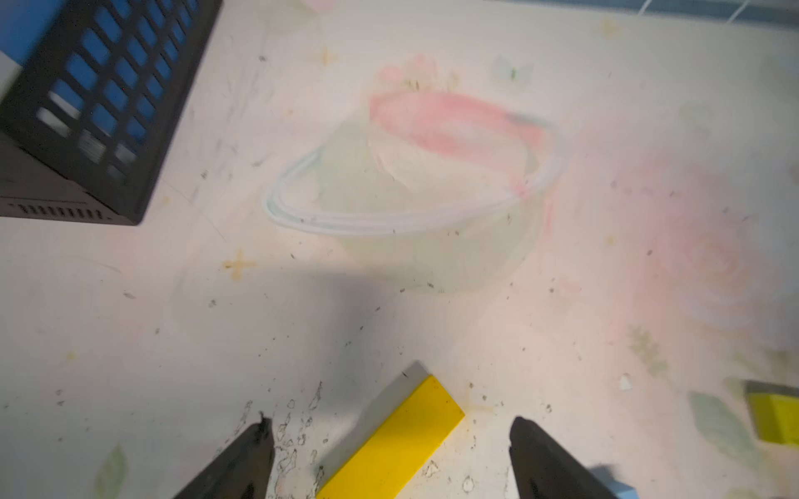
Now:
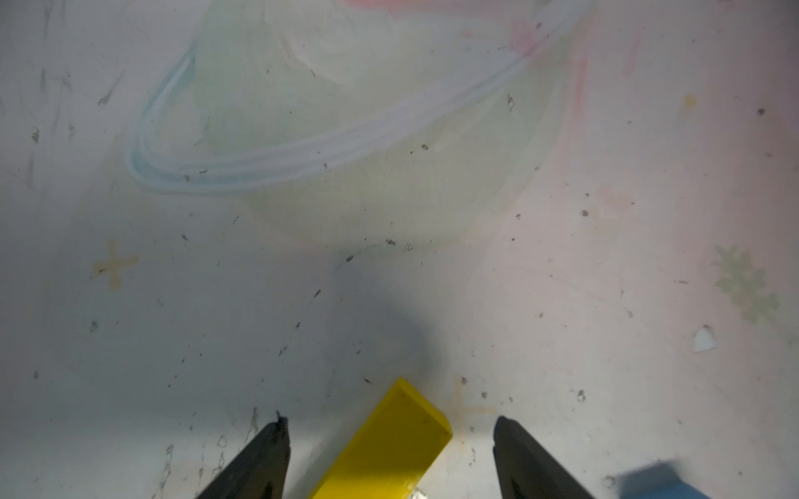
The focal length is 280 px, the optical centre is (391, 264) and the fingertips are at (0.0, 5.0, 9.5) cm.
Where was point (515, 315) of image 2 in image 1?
[507, 346]
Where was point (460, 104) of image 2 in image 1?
[480, 213]
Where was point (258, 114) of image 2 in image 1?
[355, 193]
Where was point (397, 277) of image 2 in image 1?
[432, 308]
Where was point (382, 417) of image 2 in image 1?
[416, 397]
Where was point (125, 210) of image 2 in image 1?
[255, 231]
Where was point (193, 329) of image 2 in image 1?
[286, 318]
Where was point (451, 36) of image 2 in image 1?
[477, 176]
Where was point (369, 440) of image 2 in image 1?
[404, 413]
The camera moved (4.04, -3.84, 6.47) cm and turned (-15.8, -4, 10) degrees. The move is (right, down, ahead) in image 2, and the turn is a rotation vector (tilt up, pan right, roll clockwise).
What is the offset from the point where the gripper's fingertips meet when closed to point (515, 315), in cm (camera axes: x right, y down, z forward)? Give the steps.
Same point in image 1: (507, 346)
Lens distortion: small
Corrected for the turn = (507, 346) rotated by (15.8, 4, -10) degrees = (532, 245)
Shift in y = 245 - 315 = -70 px
Pixels from centre = 245 - 264 = -19 px
Depth = (focal length * move down - pixels from centre * move ahead) / shift = (280 * (-3.84) - (-19) * 6.47) / (-70) = (-1075.2 - (-122.93)) / (-70) = -952.27 / (-70) = 13.6 cm
Right of the camera ~ 6.1 cm
Down from the camera ~ 2.3 cm
Offset = (right, down, depth) - fingertips = (6.1, 2.3, 13.6) - (0.0, 5.0, 9.5) = (6.1, -2.7, 4.1) cm
Between the fingers? no
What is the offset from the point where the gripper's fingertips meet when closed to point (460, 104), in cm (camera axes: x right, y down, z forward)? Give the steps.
Same point in image 1: (480, 213)
Lens distortion: small
Corrected for the turn = (480, 213) rotated by (15.8, 4, -10) degrees = (494, 105)
Shift in x = 494 - 460 = 34 px
Pixels from centre = 494 - 391 = 103 px
Depth = (focal length * move right - pixels from centre * move ahead) / shift = (280 * 4.04 - 103 * 6.47) / 34 = (1131.2 - 666.41) / 34 = 464.79 / 34 = 13.7 cm
Right of the camera ~ 3.3 cm
Down from the camera ~ -7.4 cm
Offset = (right, down, depth) - fingertips = (3.3, -7.4, 13.7) - (0.0, 5.0, 9.5) = (3.3, -12.4, 4.2) cm
Between the fingers? no
